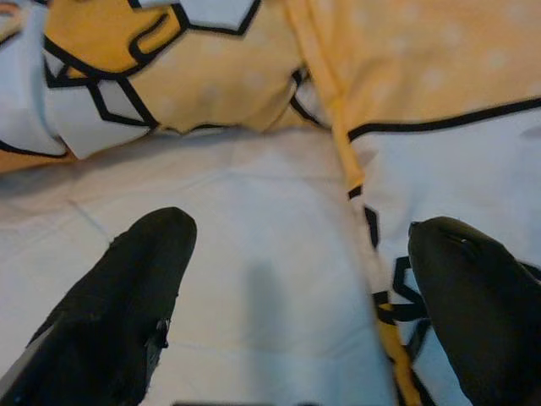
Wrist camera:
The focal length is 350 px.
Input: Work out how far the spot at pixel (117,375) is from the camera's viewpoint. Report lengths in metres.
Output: 0.062 m
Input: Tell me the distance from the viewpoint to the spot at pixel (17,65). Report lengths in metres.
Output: 0.208 m
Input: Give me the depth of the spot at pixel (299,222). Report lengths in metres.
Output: 0.211 m
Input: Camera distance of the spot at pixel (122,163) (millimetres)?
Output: 252 mm
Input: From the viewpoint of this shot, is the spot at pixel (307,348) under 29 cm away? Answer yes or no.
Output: yes
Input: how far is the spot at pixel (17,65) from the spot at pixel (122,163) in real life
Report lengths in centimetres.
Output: 8.3 cm
